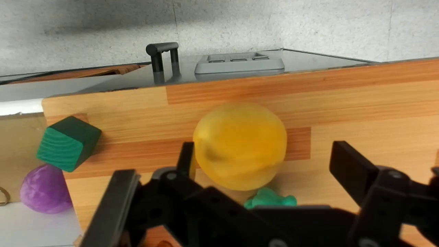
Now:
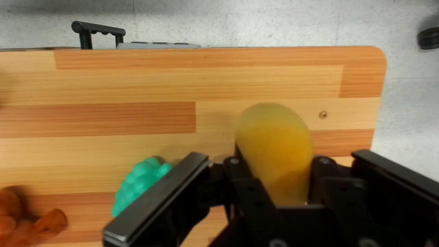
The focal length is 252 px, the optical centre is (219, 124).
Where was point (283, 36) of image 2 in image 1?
[330, 31]
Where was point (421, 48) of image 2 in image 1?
out of view
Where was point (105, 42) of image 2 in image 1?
hidden
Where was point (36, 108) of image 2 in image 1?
[147, 144]
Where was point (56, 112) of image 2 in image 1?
[166, 147]
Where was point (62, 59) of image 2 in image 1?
[173, 94]
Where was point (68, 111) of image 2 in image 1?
[178, 145]
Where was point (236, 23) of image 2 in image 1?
[279, 23]
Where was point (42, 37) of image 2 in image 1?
[89, 54]
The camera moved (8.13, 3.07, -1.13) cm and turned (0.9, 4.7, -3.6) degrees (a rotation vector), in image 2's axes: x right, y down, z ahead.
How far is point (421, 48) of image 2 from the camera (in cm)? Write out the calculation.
Match in image 1: out of view, so can't triangulate
Depth by eye ≈ 80.6 cm
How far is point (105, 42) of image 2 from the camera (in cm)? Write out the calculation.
Match in image 1: hidden, so can't triangulate
Depth by eye ≈ 75.5 cm
